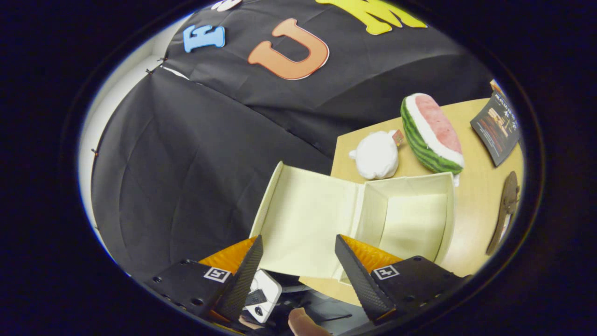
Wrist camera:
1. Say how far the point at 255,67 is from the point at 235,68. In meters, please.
0.119m
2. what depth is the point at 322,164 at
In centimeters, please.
101.6cm
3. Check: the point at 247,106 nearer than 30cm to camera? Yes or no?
no
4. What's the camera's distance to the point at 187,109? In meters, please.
0.596m
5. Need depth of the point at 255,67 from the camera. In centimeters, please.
50.0cm
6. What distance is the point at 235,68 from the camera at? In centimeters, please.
50.6cm
